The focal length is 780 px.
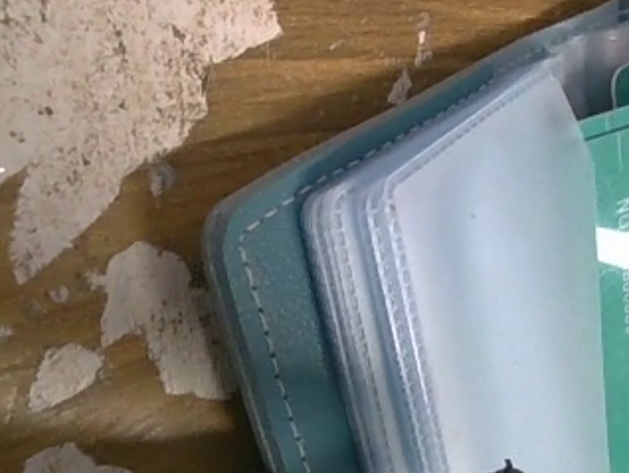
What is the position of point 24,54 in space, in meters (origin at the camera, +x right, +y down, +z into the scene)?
(-0.026, -0.017, 0.072)

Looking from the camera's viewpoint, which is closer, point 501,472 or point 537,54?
point 501,472

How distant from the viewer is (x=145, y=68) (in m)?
0.08

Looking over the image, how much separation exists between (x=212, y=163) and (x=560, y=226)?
0.190ft

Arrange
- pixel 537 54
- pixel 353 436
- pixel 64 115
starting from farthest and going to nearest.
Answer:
pixel 537 54, pixel 353 436, pixel 64 115

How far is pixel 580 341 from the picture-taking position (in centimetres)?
12.7

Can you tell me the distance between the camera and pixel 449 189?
0.10 meters

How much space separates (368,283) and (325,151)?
0.02 meters

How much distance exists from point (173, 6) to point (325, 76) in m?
0.02

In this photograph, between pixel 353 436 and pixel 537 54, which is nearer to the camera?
pixel 353 436

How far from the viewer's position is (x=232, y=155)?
90mm

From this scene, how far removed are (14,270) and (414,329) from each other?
4.6cm

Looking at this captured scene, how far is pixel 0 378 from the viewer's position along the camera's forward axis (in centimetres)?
7.5

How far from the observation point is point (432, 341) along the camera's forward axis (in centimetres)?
9.8

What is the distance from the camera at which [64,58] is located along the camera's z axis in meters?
0.07

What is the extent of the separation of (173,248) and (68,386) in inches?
0.70

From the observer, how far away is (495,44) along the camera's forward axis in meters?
0.12

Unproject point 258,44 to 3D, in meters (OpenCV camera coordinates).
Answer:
(-0.006, -0.022, 0.090)

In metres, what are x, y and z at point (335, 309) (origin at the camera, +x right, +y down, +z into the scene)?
(0.002, 0.008, 0.090)

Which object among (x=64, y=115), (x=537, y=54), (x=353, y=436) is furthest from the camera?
(x=537, y=54)

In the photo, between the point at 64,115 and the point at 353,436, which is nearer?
the point at 64,115

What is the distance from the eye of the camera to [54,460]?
0.261 ft
